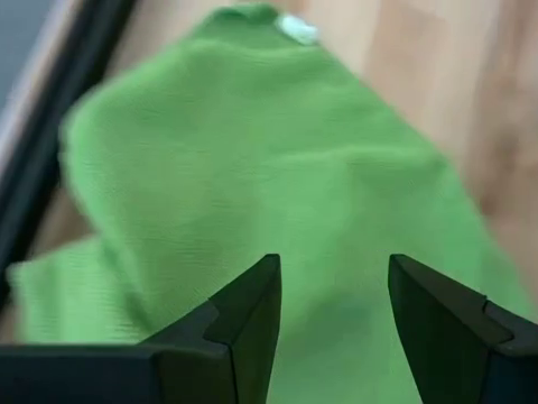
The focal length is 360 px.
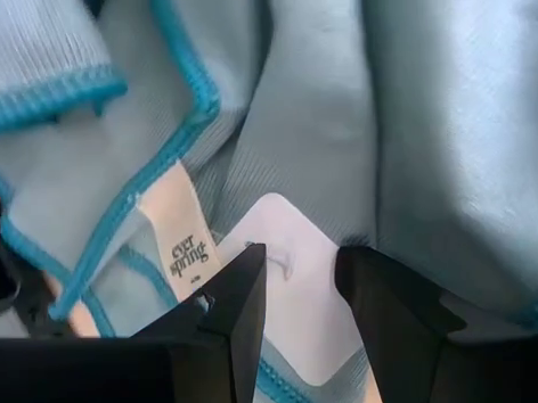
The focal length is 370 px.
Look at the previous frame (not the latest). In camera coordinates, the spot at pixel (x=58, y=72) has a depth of 20.4 cm.
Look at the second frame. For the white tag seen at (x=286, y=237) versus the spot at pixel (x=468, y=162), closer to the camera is the spot at pixel (x=468, y=162).
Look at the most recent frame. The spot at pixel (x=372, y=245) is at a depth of 10.3 cm.
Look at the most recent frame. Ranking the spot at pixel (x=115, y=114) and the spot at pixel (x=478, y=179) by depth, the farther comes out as the spot at pixel (x=115, y=114).
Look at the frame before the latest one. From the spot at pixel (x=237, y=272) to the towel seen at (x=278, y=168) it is 6.3 cm.
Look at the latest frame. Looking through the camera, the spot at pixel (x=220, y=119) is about 10.6 cm away.
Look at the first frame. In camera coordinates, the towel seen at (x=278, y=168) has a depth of 20.3 cm.
